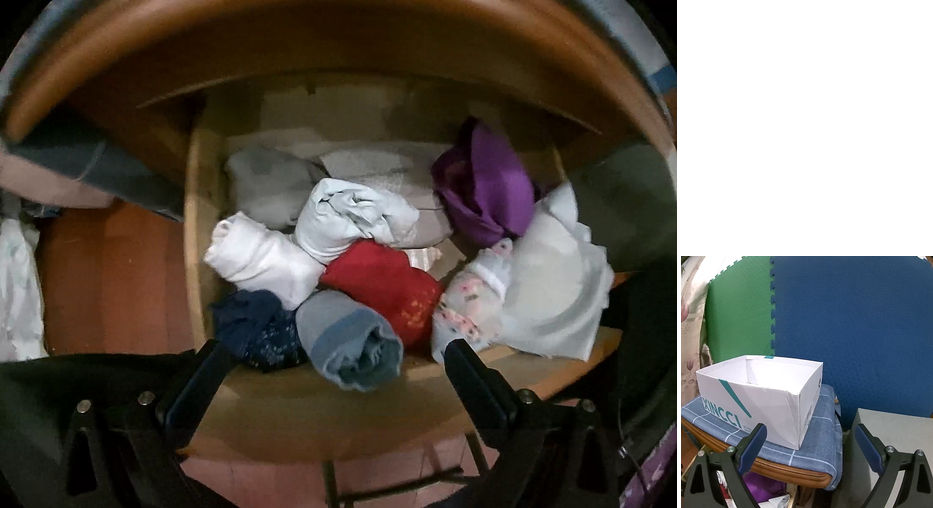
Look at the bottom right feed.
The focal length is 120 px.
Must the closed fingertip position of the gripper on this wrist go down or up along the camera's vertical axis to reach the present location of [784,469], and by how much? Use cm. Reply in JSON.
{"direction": "down", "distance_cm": 9.0}

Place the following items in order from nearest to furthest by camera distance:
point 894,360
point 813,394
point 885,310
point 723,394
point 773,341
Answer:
point 723,394 → point 813,394 → point 885,310 → point 894,360 → point 773,341

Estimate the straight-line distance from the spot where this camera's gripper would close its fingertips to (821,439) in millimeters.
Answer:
114

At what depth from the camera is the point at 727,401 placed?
18.6cm

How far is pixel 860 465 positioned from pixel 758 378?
16.70 inches

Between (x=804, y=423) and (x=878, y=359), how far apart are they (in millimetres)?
413

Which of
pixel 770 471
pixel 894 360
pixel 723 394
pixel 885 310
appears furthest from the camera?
pixel 894 360

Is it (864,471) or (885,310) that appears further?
(885,310)

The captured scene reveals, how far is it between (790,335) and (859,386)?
375mm

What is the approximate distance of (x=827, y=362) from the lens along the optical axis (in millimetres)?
492

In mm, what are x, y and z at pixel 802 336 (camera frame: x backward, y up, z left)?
(-481, 191, 22)

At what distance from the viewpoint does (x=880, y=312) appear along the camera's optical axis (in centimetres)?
34.8

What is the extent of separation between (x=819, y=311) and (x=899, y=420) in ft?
1.701

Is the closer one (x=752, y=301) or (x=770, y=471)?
(x=770, y=471)

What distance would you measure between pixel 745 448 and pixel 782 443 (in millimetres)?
129

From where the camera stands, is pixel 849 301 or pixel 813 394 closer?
pixel 813 394

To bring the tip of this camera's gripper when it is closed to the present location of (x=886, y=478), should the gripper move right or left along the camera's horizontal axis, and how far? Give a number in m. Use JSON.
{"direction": "right", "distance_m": 0.039}

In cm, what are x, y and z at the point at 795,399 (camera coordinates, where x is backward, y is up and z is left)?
(-15.0, -2.2, 1.5)

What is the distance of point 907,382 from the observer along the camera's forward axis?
409 mm

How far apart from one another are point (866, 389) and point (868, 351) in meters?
0.167

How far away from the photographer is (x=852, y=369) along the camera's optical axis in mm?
474

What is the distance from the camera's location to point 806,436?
0.717ft

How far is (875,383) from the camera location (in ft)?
1.517

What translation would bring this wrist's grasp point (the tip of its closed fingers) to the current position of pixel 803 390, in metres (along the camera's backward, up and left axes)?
(-0.038, 0.033, 0.009)

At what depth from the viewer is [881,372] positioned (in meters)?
0.439

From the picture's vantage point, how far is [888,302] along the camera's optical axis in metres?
0.315

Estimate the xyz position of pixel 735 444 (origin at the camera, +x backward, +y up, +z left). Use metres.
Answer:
(-0.163, -0.108, 0.129)
